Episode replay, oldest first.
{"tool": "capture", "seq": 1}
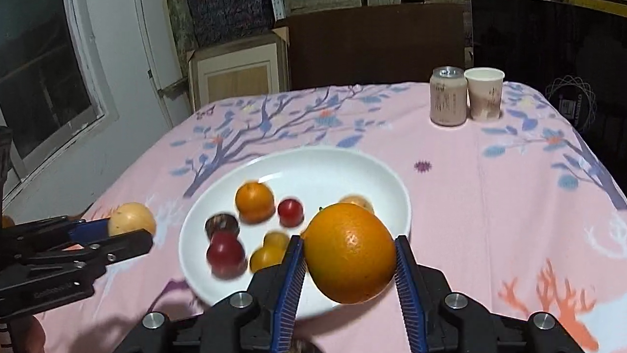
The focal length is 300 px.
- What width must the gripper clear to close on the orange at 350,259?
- 3.6 centimeters
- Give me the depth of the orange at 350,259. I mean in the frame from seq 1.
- 10.6 centimeters
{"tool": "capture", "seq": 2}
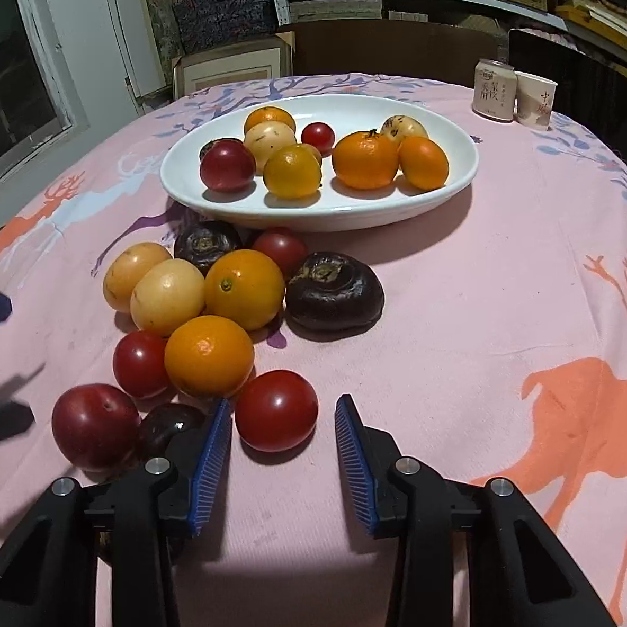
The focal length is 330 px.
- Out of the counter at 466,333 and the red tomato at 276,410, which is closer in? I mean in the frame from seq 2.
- the red tomato
